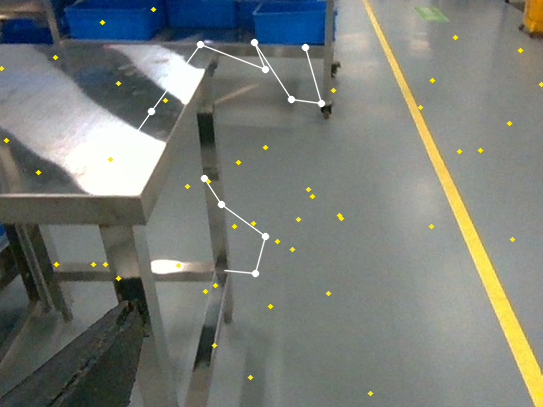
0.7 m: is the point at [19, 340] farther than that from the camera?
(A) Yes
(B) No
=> (A)
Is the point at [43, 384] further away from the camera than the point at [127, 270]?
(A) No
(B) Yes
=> (A)
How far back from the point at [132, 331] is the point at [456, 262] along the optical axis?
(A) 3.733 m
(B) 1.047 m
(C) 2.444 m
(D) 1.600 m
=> (D)
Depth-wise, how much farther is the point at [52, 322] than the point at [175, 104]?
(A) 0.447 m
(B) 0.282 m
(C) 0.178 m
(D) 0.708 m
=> (D)
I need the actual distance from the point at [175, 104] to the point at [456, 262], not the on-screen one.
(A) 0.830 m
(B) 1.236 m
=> (B)
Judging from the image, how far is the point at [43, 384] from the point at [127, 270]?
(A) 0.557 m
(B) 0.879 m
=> (A)
